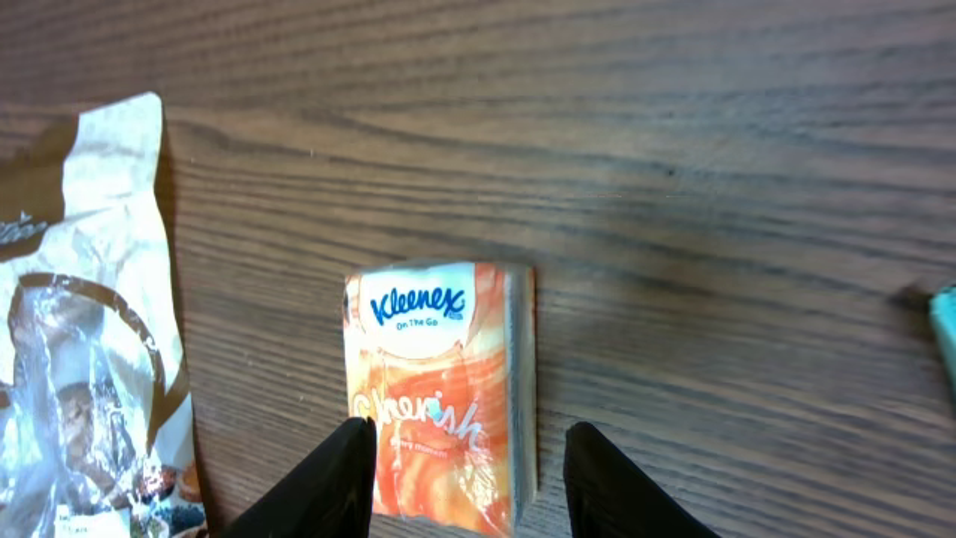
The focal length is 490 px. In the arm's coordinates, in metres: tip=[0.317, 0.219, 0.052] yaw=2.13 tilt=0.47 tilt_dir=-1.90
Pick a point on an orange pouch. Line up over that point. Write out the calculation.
Orange pouch: at (439, 319)
Spot straight below the gripper: (518, 387)
Error right in the picture ≈ -0.021 m
Error up in the picture ≈ 0.018 m
Picture right, in the arm's axes = (cos(yaw), sin(yaw)) = (cos(2.13), sin(2.13)) = (-0.531, 0.848)
Picture up, in the arm's axes = (-sin(yaw), cos(yaw)) = (-0.848, -0.531)
Move = error right * picture right + error up * picture up = -0.021 * (-0.531, 0.848) + 0.018 * (-0.848, -0.531) = (-0.004, -0.027) m
Goal = tip + move = (0.317, 0.219) + (-0.004, -0.027) = (0.313, 0.192) m
Distance to move = sqrt((-0.004)^2 + (-0.027)^2) = 0.027 m
Already lined up (within 0.02 m)? 0.027 >= 0.02, so no
